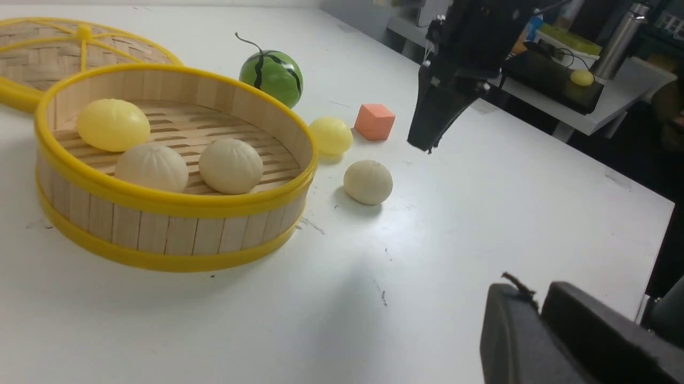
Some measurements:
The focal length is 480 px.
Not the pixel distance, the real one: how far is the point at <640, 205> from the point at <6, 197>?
~31.3 inches.
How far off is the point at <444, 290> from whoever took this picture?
~17.0 inches.
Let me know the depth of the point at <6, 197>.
~14.3 inches.
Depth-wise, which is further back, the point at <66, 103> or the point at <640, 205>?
The point at <640, 205>.
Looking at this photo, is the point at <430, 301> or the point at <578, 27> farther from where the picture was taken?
The point at <578, 27>.
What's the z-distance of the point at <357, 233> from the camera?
~18.2 inches.
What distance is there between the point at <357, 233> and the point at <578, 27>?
~52.6 inches.
